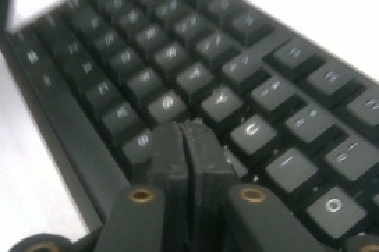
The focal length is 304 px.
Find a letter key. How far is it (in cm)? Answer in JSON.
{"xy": [164, 107], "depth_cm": 13.4}
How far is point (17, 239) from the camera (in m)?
0.137
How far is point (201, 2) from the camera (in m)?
0.166
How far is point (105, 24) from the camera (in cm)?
17.4
